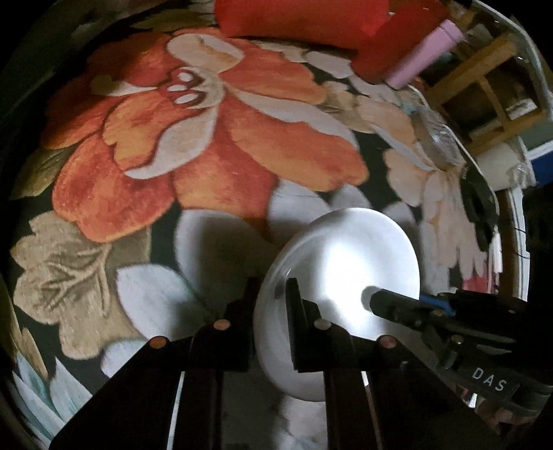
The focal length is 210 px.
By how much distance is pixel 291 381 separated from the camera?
103mm

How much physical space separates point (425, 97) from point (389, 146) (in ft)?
1.039

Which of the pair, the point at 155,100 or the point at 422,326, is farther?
the point at 155,100

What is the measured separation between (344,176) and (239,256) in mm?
133

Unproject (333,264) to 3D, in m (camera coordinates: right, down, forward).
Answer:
(0.039, 0.023, 0.140)

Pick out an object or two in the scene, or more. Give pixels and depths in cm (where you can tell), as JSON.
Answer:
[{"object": "wooden rack", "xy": [488, 89]}, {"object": "floral tablecloth", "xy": [207, 145], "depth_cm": 16.2}, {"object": "red box", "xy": [297, 17]}]

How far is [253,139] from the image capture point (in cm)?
17.8

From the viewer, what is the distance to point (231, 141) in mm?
170

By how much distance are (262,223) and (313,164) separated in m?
0.080

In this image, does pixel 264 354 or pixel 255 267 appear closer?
pixel 264 354

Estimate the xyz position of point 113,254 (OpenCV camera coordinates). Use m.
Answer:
(-0.117, 0.018, 0.120)

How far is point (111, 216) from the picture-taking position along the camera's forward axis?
124 millimetres

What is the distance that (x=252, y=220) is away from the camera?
163 mm

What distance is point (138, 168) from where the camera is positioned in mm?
138

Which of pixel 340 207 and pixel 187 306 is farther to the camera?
pixel 340 207

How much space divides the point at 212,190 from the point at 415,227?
0.248 m

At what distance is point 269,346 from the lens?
0.376 ft

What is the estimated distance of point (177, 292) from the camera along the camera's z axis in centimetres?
13.3
